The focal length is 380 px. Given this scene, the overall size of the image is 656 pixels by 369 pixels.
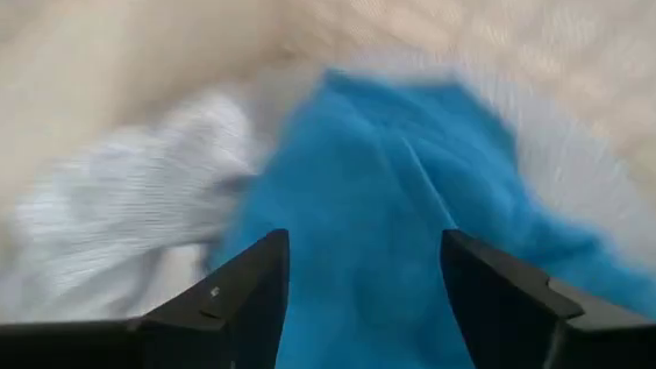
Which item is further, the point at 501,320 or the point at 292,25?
the point at 292,25

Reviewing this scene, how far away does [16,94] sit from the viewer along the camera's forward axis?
141 mm

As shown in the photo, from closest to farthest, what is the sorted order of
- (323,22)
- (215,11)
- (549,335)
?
(549,335) < (215,11) < (323,22)

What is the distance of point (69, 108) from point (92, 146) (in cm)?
2.3

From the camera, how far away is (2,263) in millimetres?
169

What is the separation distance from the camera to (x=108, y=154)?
180 millimetres

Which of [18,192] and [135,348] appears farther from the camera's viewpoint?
[18,192]

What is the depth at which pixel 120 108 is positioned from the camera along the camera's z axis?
0.607 ft

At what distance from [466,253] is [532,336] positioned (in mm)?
26

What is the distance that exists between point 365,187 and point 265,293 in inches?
3.79

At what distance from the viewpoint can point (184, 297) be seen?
6.8 cm

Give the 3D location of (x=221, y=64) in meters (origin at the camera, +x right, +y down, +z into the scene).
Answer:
(-0.064, -0.073, 0.231)

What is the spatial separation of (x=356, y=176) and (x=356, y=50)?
4.33 inches

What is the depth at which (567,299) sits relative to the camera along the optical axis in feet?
0.216

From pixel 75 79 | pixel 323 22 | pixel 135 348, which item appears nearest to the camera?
pixel 135 348

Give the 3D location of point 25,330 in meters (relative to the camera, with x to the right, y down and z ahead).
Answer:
(-0.029, 0.014, 0.037)

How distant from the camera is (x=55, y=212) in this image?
0.543ft

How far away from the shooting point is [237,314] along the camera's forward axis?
0.209ft

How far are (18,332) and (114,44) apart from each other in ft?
0.524

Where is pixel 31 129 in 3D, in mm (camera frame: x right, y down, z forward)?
(-118, -22, 153)

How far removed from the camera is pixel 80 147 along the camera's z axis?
6.97 inches

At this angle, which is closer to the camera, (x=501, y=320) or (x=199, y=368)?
(x=199, y=368)

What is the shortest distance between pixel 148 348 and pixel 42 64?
15.1 cm
